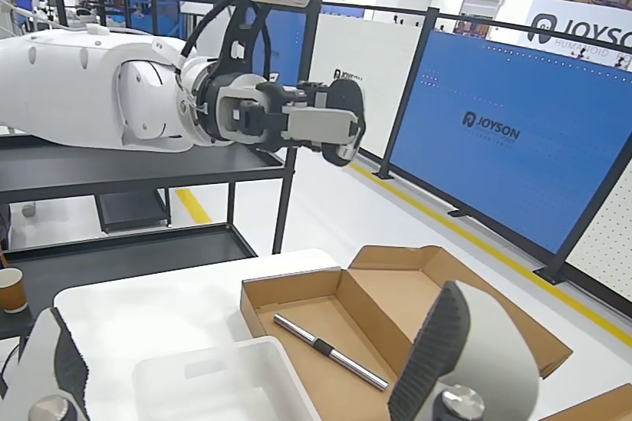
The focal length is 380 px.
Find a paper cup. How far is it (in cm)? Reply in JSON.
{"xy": [7, 283], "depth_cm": 77.3}
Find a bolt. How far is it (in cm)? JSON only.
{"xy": [460, 401], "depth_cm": 7.8}
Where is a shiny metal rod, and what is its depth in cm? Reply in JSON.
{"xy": [293, 328], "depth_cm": 62.2}
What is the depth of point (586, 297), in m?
1.689
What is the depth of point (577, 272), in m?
1.690
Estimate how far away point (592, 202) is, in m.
1.588
